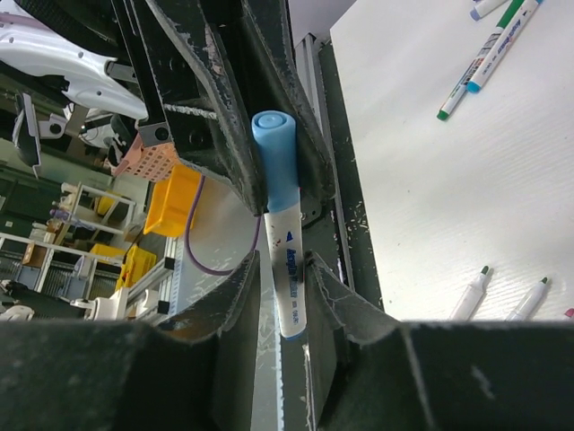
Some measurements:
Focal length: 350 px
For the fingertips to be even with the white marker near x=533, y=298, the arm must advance 1.2 inches.
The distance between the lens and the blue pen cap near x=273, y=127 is 3.7 inches.
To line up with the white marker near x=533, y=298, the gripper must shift right.
